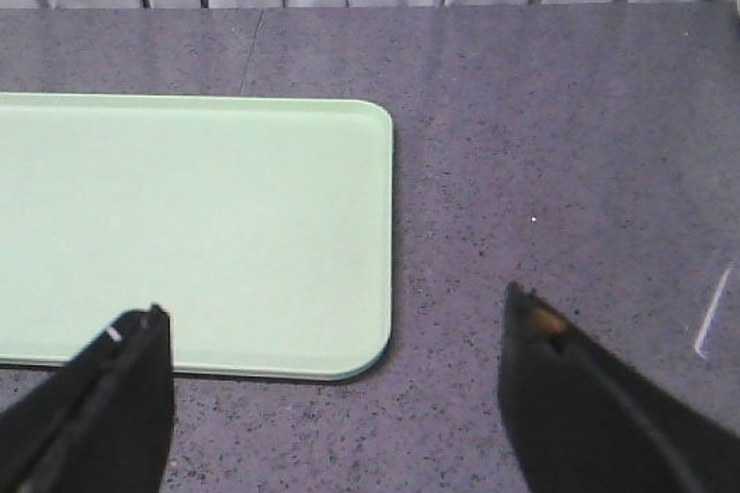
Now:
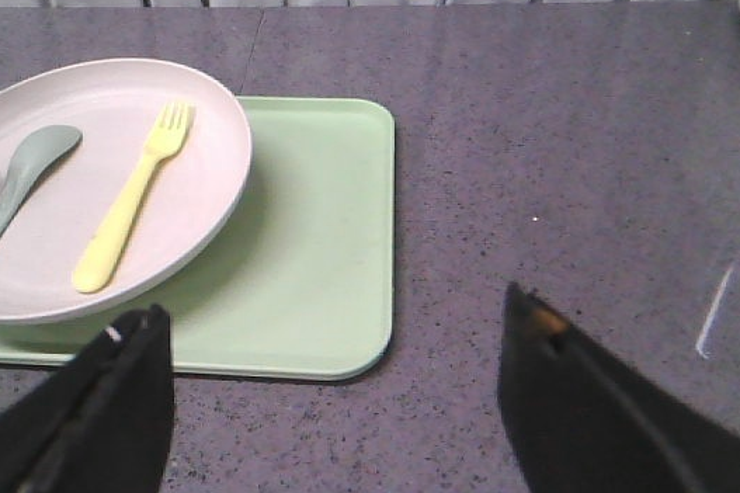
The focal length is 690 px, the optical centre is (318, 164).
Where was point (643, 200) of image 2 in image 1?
[641, 200]
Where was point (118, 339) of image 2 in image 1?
on the gripper
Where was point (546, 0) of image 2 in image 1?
[545, 1]
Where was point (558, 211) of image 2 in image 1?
[556, 211]
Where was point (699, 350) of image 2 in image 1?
[697, 350]
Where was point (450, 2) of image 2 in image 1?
[448, 3]
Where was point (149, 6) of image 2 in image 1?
[148, 7]
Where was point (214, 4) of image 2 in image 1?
[213, 6]
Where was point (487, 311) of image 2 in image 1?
[486, 311]
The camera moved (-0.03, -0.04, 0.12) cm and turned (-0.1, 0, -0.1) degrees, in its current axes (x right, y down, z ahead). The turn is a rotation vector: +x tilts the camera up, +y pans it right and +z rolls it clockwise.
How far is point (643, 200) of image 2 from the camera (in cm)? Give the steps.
Match in image 1: (641, 200)
Lens distortion: small
Without the rotation = (641, 200) rotated by (0.1, 0, 0.1) degrees = (641, 199)
Parallax in x = 641 - 643 = -2 px, too small to triangulate
Depth ~ 47.9 cm
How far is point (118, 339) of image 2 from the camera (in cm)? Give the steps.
Match in image 1: it moves with the camera, so can't triangulate
Depth ~ 9.9 cm
